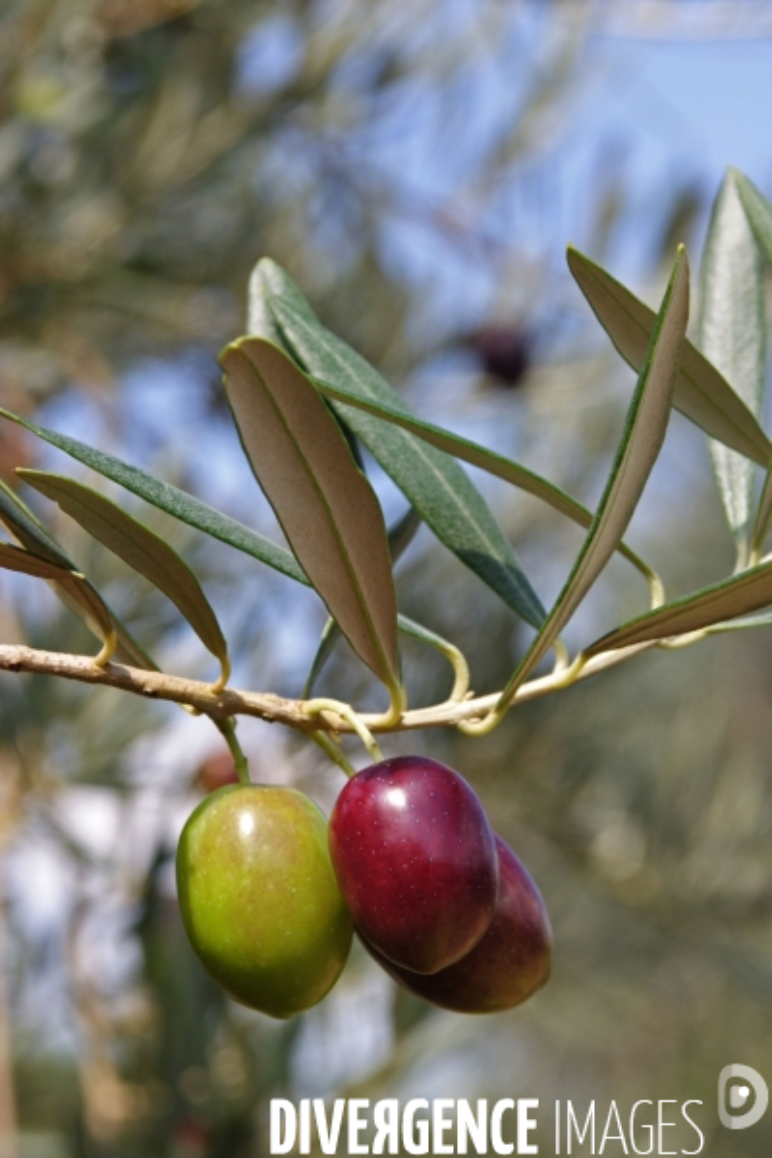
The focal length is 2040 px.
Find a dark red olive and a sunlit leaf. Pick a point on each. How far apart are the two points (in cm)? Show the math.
Dark red olive: pixel (415, 861), depth ≈ 20.2 cm
Sunlit leaf: pixel (624, 466), depth ≈ 19.9 cm
Offset in the image plane ≈ 4.4 cm
Depth offset = 20.2 - 19.9 = 0.3 cm
Distance = √(offset in the image plane² + depth offset²) = √(4.4² + 0.3²) = 4.4 cm
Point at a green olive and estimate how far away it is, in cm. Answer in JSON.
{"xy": [263, 898], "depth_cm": 21.1}
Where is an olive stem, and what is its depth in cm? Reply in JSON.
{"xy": [348, 718], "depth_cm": 20.9}
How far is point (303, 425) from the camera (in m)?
0.20
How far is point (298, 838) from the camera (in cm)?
21.4
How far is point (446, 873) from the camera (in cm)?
20.3
